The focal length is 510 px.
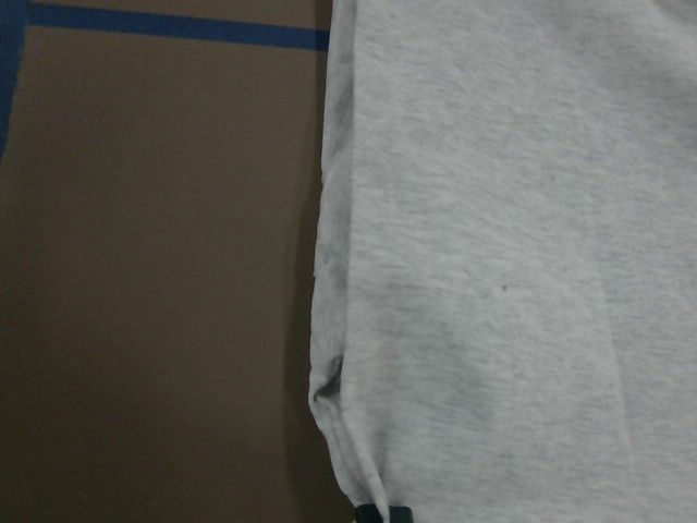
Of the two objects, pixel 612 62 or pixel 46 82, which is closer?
pixel 46 82

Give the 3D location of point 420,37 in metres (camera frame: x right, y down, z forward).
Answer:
(0.029, -0.091, 0.202)

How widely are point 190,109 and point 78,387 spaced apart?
4.19 inches

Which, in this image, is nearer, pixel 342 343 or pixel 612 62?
pixel 342 343

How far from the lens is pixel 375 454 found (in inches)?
6.08

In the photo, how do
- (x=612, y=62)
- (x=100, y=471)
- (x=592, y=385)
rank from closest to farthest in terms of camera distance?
(x=100, y=471)
(x=592, y=385)
(x=612, y=62)

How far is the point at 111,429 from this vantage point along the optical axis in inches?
6.27

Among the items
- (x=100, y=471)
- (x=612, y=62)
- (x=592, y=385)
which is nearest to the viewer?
(x=100, y=471)

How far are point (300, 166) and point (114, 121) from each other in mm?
70

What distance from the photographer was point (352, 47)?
0.196 m

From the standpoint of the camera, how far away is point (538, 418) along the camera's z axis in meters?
0.167

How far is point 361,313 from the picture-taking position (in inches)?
6.40

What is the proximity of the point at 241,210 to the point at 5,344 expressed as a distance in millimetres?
87

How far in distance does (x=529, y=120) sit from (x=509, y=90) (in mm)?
15

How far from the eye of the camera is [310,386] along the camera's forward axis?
162mm

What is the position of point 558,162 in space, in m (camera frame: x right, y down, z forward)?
(0.084, -0.041, 0.202)

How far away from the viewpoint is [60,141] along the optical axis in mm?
182

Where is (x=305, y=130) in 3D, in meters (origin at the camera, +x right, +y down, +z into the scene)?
(-0.017, -0.052, 0.198)

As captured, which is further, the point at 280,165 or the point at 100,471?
the point at 280,165

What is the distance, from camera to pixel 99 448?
0.516 feet

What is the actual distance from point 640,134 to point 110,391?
228 mm

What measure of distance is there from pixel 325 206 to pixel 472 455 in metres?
0.097

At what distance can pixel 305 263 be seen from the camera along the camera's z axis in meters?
0.184
